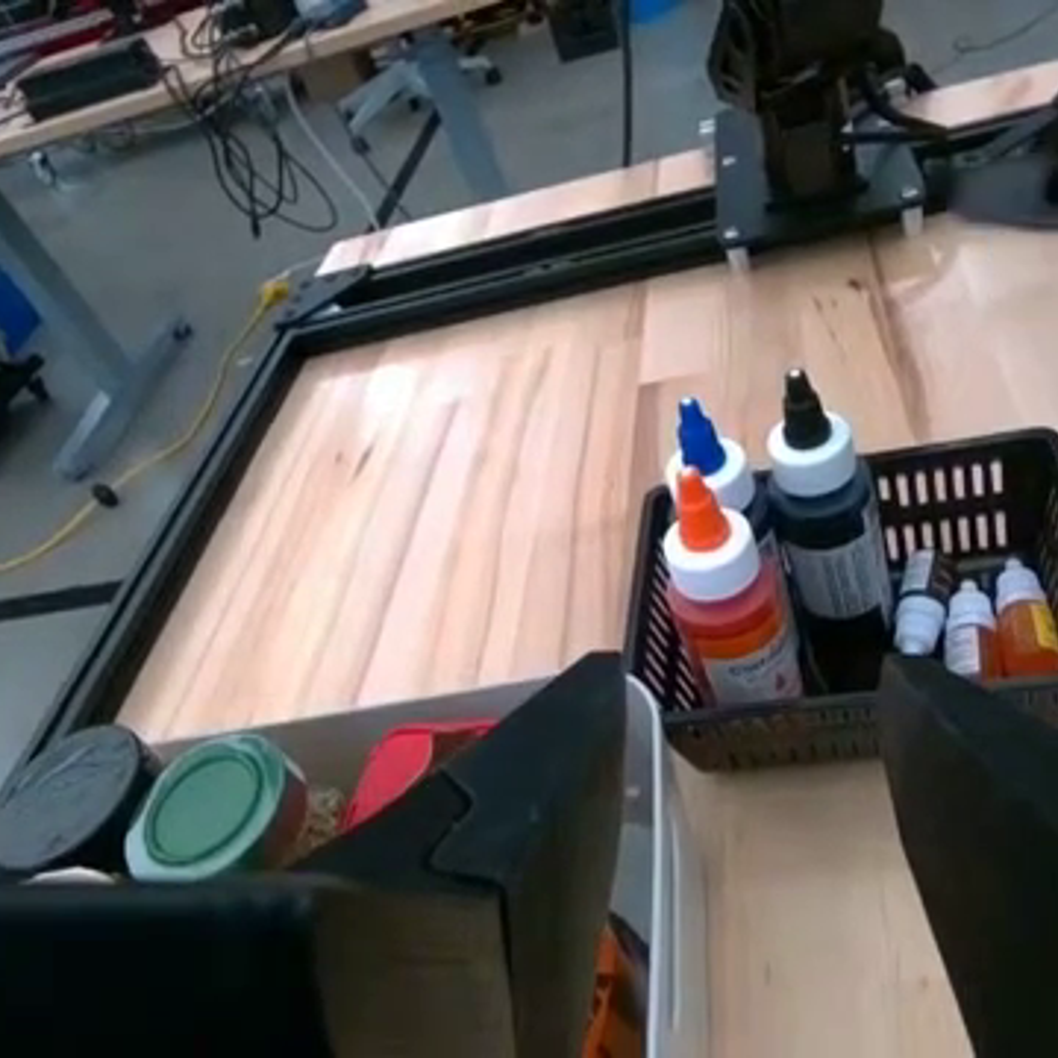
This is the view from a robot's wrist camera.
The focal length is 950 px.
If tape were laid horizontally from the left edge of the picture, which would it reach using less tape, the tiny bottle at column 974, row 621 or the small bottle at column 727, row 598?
The small bottle
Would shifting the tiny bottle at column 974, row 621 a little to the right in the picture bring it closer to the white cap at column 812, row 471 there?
No
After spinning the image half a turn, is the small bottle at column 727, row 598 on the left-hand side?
Yes
